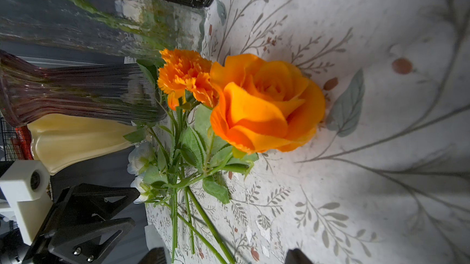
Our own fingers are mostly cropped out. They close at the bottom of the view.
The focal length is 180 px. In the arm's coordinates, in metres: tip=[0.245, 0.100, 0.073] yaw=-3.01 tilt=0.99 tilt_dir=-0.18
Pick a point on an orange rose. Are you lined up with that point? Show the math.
Orange rose: pixel (268, 112)
Spot straight below the gripper: (306, 216)
Offset right in the image ≈ -0.001 m
Offset up in the image ≈ 0.069 m
Image right, in the arm's axes = (cos(yaw), sin(yaw)) = (cos(-3.01), sin(-3.01)) = (-0.991, -0.131)
Image up, in the arm's axes = (-sin(yaw), cos(yaw)) = (0.131, -0.991)
Move = offset right * image right + offset up * image up = -0.001 * (-0.991, -0.131) + 0.069 * (0.131, -0.991) = (0.010, -0.068) m
New position = tip + move = (0.245, 0.100) + (0.010, -0.068) = (0.255, 0.032) m
Distance to move = sqrt(0.010^2 + (-0.068)^2) = 0.069 m
Lined up (within 0.02 m)? 0.069 >= 0.02, so no
